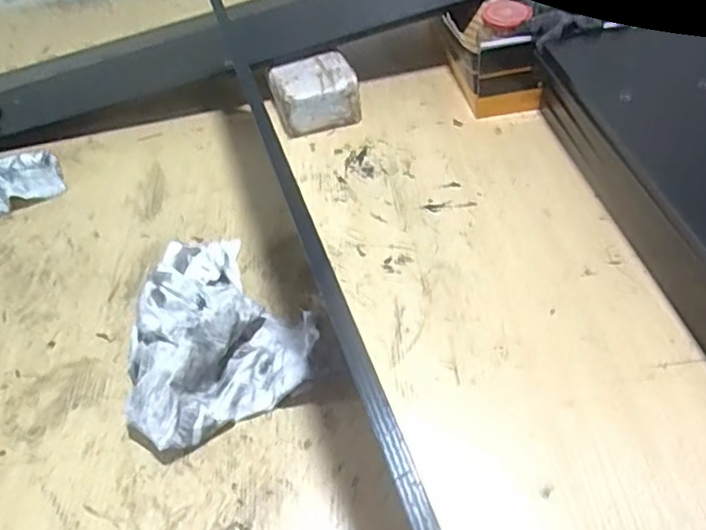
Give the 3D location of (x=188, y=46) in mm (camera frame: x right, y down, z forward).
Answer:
(-252, -334, 960)

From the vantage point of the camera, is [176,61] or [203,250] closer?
[203,250]

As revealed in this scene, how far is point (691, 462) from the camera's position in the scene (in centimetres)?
49.0

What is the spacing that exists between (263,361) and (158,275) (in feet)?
0.471

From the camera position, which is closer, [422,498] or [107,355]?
[422,498]

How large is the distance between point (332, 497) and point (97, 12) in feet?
3.698

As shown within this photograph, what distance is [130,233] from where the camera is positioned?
755 millimetres

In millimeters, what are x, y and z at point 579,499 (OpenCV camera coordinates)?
(174, 180, 481)

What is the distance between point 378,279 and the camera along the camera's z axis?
0.669m

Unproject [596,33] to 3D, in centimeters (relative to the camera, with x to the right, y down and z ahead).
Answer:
(30.1, -28.6, 77.5)

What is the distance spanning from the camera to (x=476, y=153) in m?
0.815

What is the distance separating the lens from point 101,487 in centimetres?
52.7

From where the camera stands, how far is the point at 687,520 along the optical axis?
461mm

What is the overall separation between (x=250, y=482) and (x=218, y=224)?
34.1 cm

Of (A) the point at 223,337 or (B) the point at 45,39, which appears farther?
(B) the point at 45,39

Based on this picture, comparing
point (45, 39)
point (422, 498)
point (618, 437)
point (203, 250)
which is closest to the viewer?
point (422, 498)

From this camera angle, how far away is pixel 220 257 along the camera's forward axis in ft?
2.138

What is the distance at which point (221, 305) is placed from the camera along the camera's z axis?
0.611m

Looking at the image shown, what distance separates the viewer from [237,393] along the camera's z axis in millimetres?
558

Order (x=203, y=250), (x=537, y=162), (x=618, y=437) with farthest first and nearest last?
(x=537, y=162) → (x=203, y=250) → (x=618, y=437)

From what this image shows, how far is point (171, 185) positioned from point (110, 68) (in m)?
0.294

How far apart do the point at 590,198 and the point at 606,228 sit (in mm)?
52

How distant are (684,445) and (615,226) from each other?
0.893 ft
